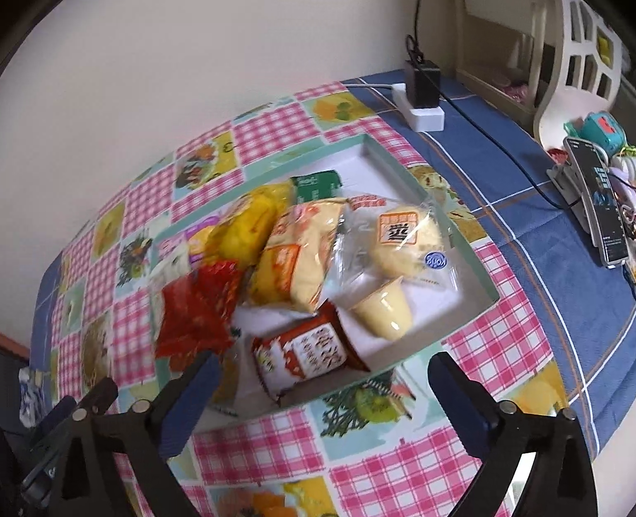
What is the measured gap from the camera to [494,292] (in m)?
0.155

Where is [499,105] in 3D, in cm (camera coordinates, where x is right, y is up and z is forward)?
(34.7, 30.8, 33.6)

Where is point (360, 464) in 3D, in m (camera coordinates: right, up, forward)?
(0.031, -0.150, 0.140)

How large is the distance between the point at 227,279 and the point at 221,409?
0.108m

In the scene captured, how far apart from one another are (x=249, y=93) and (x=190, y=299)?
416mm

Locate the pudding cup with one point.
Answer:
[384, 310]

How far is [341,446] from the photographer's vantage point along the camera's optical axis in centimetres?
15.1

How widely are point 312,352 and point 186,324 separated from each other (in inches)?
3.43

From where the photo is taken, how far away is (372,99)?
36.2 cm

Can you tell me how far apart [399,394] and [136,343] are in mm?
290

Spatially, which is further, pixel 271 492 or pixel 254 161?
pixel 254 161

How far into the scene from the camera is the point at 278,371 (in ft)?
0.540

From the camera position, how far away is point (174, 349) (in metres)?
0.147

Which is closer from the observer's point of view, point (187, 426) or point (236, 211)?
point (187, 426)

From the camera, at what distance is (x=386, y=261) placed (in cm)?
17.8

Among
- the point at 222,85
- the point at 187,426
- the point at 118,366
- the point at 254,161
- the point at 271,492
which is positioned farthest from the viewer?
the point at 222,85

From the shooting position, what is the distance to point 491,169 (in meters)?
0.243

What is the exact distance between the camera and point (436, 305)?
0.607ft
